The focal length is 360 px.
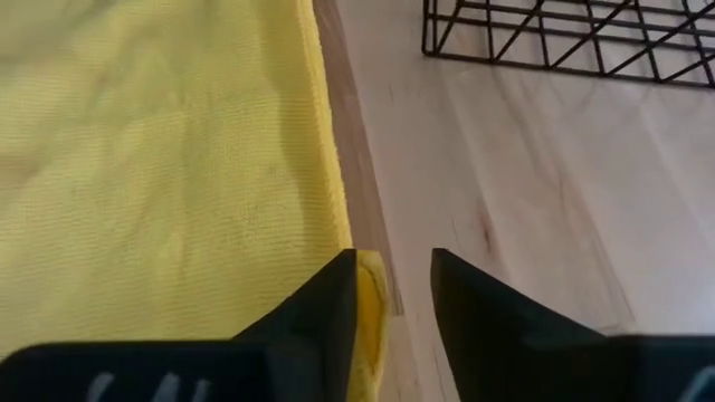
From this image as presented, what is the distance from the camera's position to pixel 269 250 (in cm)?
13.9

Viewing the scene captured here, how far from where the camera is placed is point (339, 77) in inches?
6.79

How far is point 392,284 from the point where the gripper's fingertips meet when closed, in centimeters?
3.3

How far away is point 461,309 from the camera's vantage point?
0.081 m

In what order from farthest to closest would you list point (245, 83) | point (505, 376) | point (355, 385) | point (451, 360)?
point (245, 83) > point (355, 385) > point (451, 360) > point (505, 376)

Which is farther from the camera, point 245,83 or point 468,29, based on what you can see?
point 468,29

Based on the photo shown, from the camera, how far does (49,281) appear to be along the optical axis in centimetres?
13.3

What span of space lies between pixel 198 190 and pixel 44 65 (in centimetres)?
9.8

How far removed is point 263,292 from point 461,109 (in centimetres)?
12.0

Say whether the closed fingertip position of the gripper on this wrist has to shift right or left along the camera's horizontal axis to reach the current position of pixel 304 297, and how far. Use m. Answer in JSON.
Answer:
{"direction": "left", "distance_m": 0.022}

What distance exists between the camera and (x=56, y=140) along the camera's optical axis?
6.01 inches

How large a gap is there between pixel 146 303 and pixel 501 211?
0.473ft

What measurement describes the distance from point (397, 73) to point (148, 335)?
153 mm

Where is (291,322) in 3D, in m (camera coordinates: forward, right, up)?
(0.062, -0.012, -0.021)

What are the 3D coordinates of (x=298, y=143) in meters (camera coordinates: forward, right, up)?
(0.155, -0.027, 0.025)

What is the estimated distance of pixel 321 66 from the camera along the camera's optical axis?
17.0 centimetres

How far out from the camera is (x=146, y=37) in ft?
0.569

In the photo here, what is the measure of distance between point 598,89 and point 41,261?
25.8 centimetres

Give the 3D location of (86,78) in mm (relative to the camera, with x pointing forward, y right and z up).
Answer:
(164, -126, 57)

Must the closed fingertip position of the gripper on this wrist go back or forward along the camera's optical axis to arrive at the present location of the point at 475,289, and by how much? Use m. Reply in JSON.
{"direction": "back", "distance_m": 0.033}

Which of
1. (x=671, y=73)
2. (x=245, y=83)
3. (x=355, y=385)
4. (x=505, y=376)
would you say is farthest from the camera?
(x=671, y=73)

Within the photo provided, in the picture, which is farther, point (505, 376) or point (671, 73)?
point (671, 73)

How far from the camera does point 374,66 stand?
0.177m

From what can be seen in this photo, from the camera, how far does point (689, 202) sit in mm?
162

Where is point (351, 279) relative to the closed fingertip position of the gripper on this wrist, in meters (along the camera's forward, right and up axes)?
(-0.026, -0.013, 0.001)

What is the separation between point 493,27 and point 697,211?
0.130 meters

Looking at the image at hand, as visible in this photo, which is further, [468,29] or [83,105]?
[468,29]
